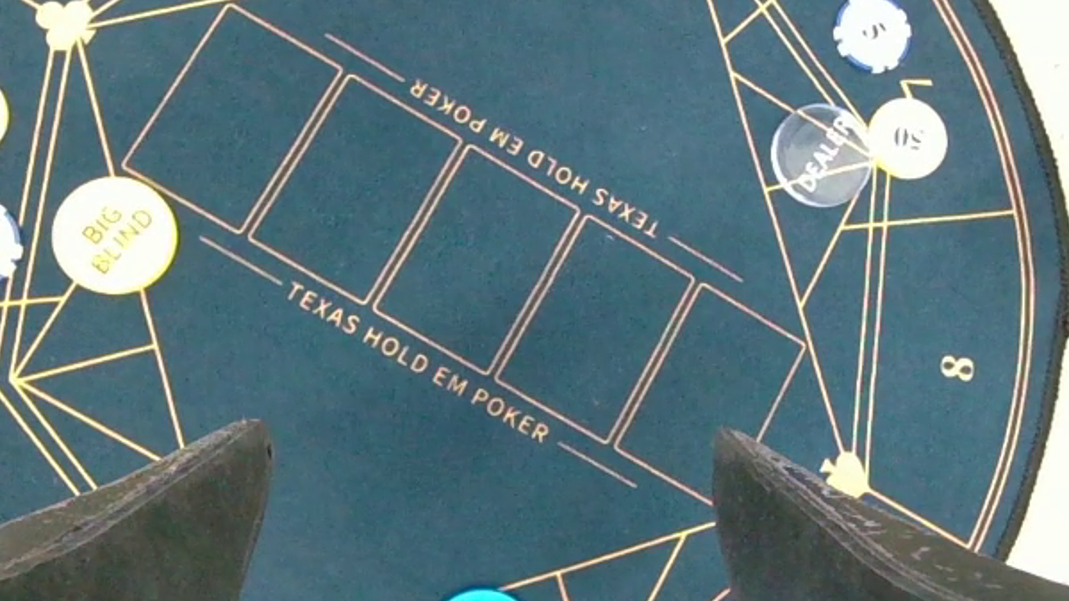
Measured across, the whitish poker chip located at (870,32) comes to four centimetres.
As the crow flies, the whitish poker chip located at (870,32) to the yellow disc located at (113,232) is thirty-seven centimetres.
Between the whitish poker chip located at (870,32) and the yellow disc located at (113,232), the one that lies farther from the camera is the whitish poker chip.
